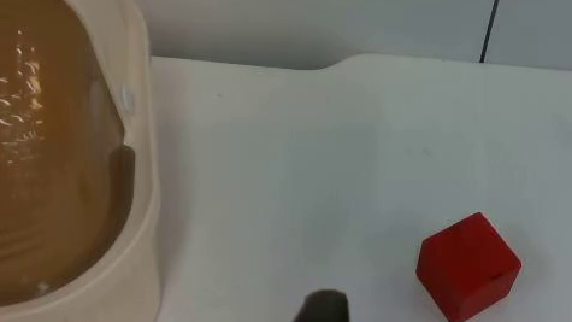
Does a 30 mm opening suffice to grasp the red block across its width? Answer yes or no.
No
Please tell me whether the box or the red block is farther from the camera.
My answer is the red block.
